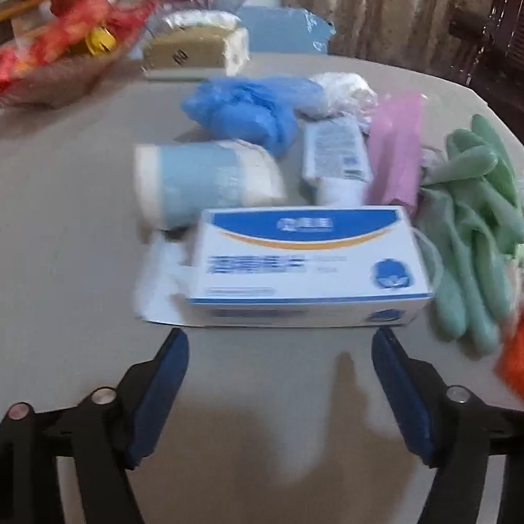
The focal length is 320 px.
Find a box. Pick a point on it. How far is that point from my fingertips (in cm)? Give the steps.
Where the fingertips would meet: at (280, 329), depth ≈ 13.1 cm
Box: at (267, 267), depth ≈ 13.3 cm
Forward = object depth − fingertip depth = 13.3 − 13.1 = 0.2 cm
Right of the fingertips ≈ -0.6 cm
Down from the fingertips ≈ -2.6 cm
Distance = √(forward² + right² + down²) = √(0.2² + (-0.6)² + (-2.6)²) = 2.7 cm
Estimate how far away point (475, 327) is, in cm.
13.3
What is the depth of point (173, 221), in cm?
16.6
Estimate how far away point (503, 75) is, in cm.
115.5
